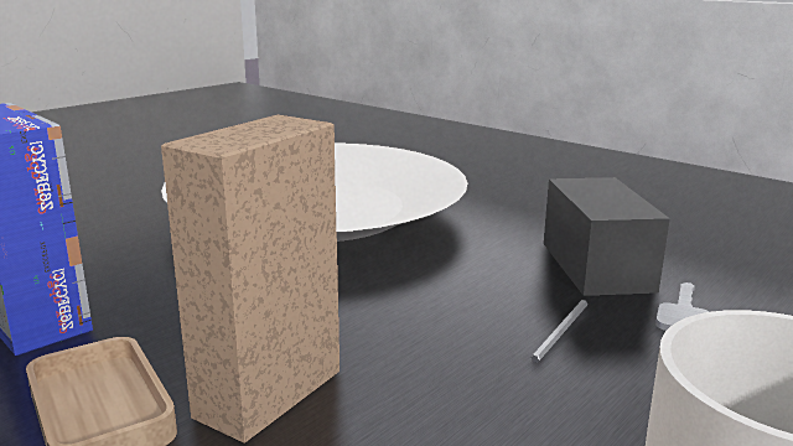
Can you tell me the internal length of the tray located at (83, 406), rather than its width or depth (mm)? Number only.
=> 64
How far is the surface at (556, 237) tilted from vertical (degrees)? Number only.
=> 0
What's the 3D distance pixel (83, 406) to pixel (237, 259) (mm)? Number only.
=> 96
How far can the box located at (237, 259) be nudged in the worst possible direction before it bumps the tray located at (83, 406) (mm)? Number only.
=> 6
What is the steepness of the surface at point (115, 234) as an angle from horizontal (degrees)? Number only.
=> 0
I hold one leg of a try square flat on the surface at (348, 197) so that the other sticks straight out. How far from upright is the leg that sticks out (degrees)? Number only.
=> 0
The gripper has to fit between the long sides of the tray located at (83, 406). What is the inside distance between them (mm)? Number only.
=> 37
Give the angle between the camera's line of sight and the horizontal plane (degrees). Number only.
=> 20
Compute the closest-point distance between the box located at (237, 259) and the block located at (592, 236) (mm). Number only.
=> 141
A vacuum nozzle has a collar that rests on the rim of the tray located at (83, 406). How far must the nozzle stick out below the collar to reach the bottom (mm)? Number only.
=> 9
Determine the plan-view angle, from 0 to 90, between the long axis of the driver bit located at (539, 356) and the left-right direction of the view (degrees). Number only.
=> 57
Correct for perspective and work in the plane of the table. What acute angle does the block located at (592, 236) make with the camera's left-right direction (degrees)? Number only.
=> 84
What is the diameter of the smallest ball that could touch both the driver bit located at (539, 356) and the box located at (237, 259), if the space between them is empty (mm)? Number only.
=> 82
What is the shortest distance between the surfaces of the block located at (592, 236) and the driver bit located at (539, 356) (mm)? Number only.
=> 12
